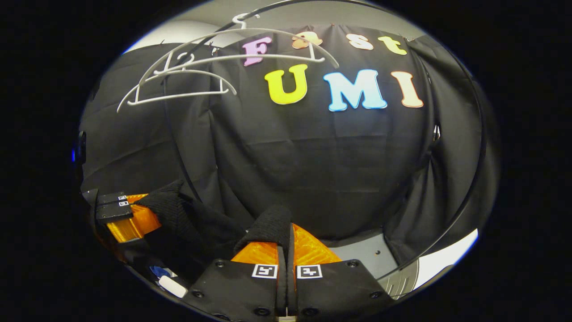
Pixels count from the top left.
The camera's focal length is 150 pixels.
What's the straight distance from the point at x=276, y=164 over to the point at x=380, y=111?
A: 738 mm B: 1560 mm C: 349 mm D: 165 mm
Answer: A: 738 mm
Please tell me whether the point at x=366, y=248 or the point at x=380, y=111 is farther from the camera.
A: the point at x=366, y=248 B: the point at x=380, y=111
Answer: A: the point at x=366, y=248
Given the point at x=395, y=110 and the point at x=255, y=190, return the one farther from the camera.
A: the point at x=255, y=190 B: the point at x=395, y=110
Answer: A: the point at x=255, y=190
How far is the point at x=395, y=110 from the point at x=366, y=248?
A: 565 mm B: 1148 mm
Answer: B: 1148 mm
